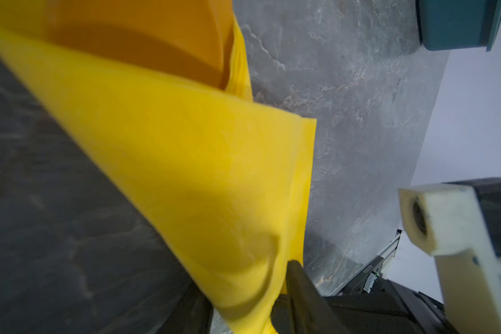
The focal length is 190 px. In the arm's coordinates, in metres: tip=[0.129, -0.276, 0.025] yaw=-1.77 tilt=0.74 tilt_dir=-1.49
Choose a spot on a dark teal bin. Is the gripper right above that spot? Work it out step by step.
Dark teal bin: pixel (457, 23)
Where the gripper would land: (244, 274)
Error right in the image ≈ 0.285 m
Error up in the image ≈ 0.160 m
Image right, in the arm's axes = (cos(yaw), sin(yaw)) = (cos(-1.77), sin(-1.77)) = (-0.198, -0.980)
Image up, in the arm's axes = (-sin(yaw), cos(yaw)) = (0.980, -0.198)
Move = error right * image right + error up * image up = 0.285 * (-0.198, -0.980) + 0.160 * (0.980, -0.198) = (0.100, -0.311) m
Target = tip + move = (0.129, -0.276) + (0.100, -0.311) = (0.229, -0.587) m
Length of the move = sqrt(0.100^2 + (-0.311)^2) = 0.327 m
Lined up (within 0.02 m)? 0.327 >= 0.02, so no
